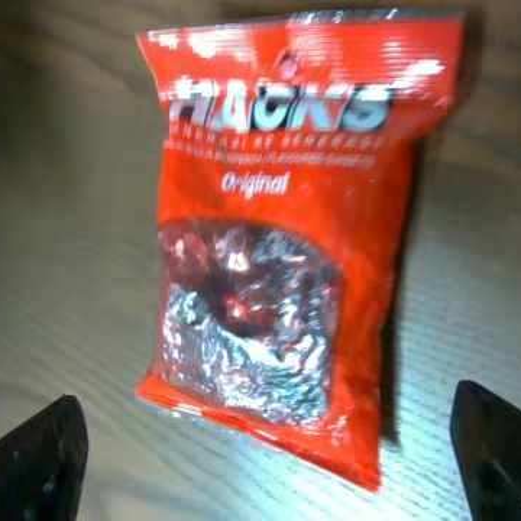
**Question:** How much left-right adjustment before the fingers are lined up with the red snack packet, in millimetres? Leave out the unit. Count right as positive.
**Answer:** 15

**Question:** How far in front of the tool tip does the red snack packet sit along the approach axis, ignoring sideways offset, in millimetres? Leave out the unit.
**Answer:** 101

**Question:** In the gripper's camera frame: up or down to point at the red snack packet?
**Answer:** up

